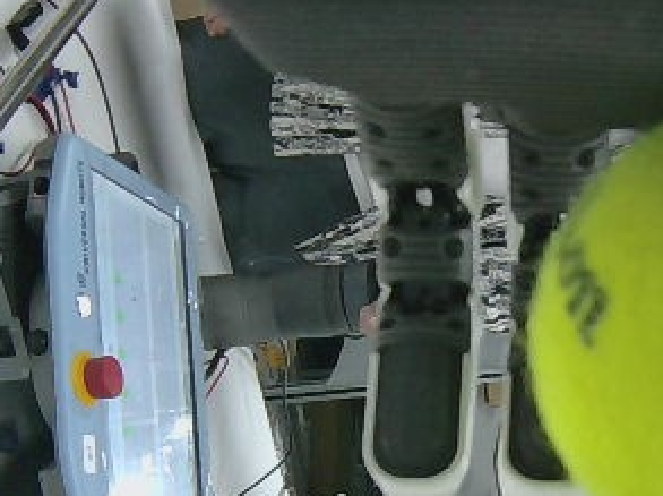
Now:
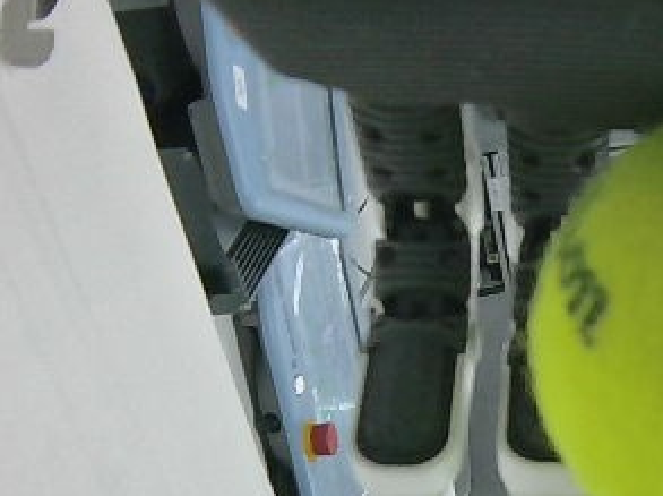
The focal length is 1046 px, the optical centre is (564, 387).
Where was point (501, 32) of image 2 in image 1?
on the gripper
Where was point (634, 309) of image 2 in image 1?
moved
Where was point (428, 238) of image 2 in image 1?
moved
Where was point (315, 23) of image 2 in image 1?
on the gripper
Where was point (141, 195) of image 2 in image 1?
out of view
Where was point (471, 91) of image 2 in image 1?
on the gripper
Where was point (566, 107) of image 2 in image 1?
on the gripper
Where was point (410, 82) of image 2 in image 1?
on the gripper
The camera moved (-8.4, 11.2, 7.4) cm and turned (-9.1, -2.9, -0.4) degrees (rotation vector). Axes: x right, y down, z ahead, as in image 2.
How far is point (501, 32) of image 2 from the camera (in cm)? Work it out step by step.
In image 1: it moves with the camera, so can't triangulate
Depth by eye ≈ 9.2 cm
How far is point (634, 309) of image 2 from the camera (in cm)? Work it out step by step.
In image 1: it moved, so can't triangulate
Depth by eye ≈ 10.5 cm
